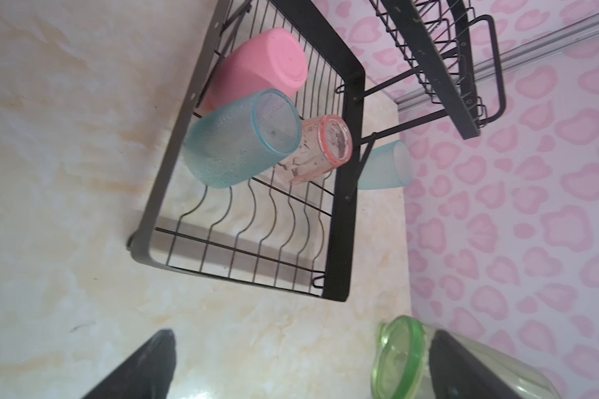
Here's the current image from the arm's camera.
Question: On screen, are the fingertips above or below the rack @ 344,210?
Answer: Below.

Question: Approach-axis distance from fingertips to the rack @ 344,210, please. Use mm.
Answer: Around 325 mm.

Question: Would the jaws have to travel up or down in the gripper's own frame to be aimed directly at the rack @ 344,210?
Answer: Down.

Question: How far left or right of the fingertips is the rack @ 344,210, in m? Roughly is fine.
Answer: 0.08 m to the right.

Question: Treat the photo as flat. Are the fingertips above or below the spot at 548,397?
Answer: Above.

